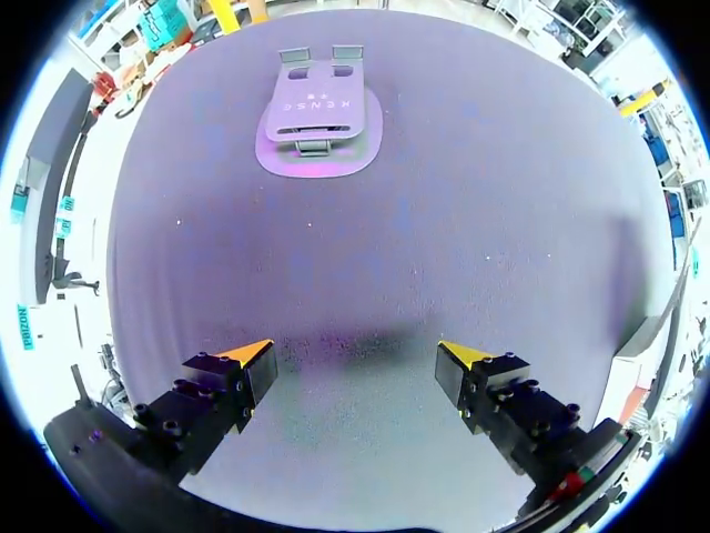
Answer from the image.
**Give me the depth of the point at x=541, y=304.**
Approximately 129 millimeters.

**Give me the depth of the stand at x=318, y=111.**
Approximately 115 millimeters.

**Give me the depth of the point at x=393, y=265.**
Approximately 129 millimeters.

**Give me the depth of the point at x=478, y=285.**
Approximately 129 millimeters.

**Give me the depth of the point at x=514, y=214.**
Approximately 133 millimeters.

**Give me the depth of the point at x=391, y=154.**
Approximately 133 millimeters.

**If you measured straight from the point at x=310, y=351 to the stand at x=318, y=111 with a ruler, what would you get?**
approx 138 millimeters

